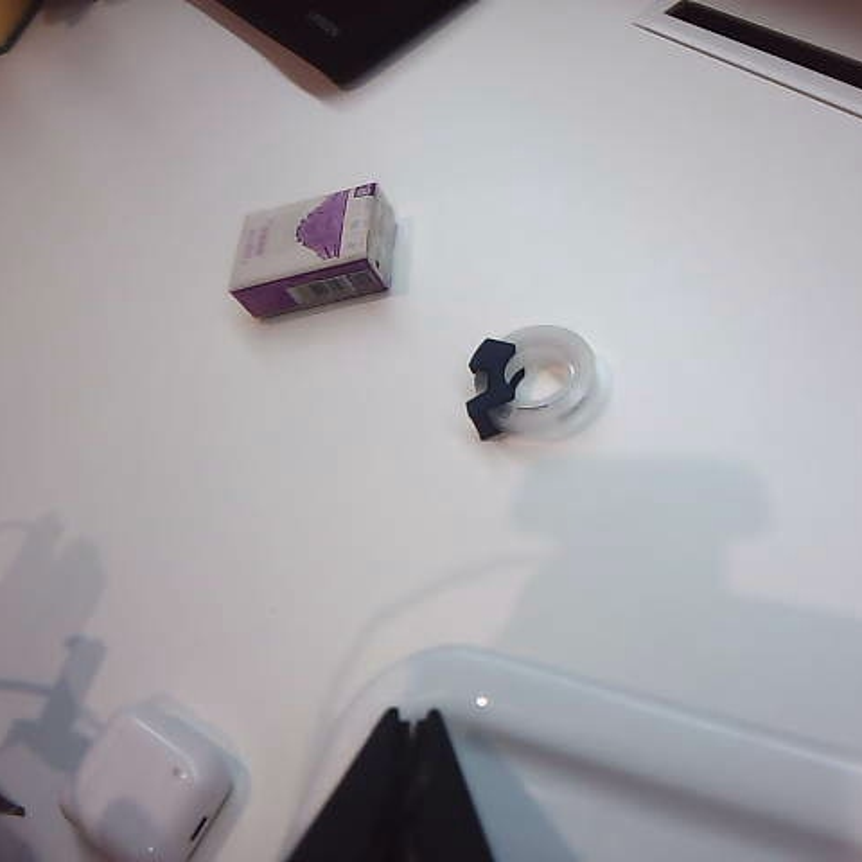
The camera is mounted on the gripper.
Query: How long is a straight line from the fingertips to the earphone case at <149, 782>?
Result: Looks like 0.217 metres.
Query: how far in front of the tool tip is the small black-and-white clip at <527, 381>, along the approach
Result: That'd be 0.231 metres.
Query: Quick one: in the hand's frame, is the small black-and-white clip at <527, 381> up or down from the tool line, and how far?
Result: Go 0.075 metres down.
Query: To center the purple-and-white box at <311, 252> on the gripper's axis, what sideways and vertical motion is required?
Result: You'd move 0.084 metres left and 0.051 metres down.
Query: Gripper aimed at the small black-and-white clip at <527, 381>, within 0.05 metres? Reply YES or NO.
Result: NO
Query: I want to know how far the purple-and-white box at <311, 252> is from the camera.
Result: That's 0.392 metres.
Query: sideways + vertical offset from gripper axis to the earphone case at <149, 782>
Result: Go 0.105 metres left and 0.158 metres down.
